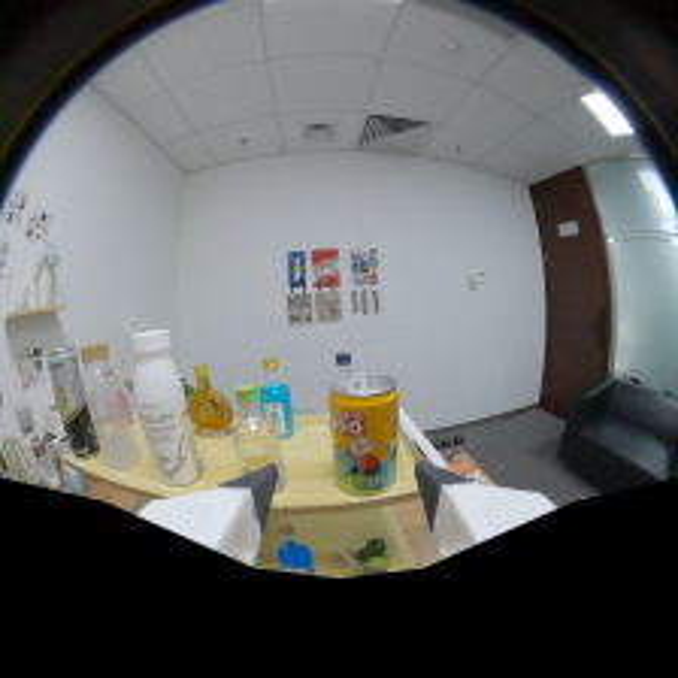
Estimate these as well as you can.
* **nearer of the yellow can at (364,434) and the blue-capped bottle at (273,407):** The yellow can.
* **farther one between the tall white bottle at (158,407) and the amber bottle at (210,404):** The amber bottle.
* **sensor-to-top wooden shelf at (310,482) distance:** 21.6 centimetres.
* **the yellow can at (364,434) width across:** 4.8 centimetres.
